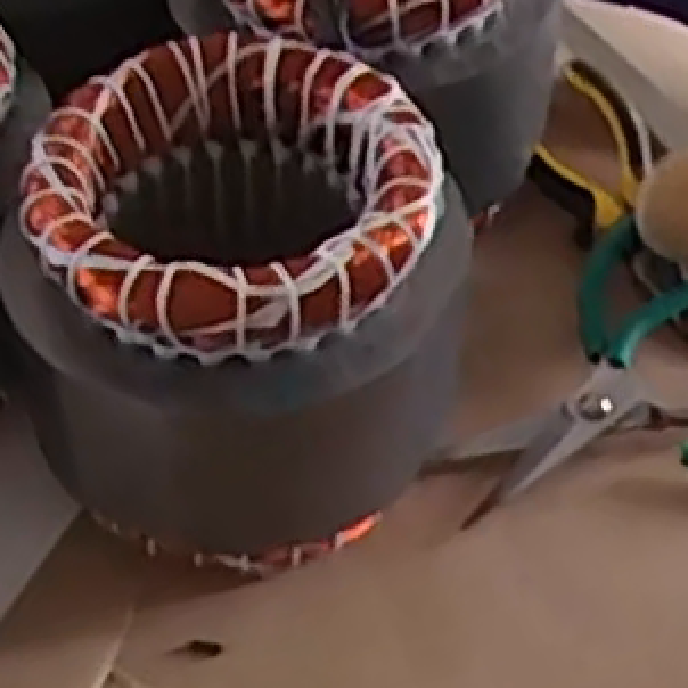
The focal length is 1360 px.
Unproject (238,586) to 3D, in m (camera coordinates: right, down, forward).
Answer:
(-0.038, 0.087, 0.485)

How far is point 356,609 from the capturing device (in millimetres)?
477

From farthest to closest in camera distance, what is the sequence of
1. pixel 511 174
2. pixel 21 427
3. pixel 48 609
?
pixel 511 174 > pixel 21 427 > pixel 48 609

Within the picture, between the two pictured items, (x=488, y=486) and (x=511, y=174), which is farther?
(x=511, y=174)

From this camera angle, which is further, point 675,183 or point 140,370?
point 675,183

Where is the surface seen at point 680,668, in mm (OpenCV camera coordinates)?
(111, 108, 457)

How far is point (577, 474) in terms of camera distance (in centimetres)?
51.3

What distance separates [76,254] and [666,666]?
236 mm

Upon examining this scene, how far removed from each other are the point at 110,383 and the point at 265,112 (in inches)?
4.76

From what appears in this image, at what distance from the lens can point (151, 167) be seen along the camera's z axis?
47.7 centimetres

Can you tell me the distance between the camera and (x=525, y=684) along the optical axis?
45.9 centimetres

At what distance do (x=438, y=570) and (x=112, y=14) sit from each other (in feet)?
0.826

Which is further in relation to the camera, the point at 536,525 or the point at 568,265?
the point at 568,265

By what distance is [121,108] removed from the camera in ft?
1.512

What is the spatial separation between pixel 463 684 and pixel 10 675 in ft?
0.506

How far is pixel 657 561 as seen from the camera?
0.485 m

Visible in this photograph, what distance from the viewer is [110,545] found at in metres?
0.488

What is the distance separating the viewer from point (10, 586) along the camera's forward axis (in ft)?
1.563

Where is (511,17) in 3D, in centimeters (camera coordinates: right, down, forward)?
(6.3, -12.4, 53.7)

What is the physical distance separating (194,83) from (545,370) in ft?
0.597

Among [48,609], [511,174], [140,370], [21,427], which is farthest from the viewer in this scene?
[511,174]

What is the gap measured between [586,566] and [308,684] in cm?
10.7

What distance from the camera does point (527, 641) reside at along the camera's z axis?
468mm
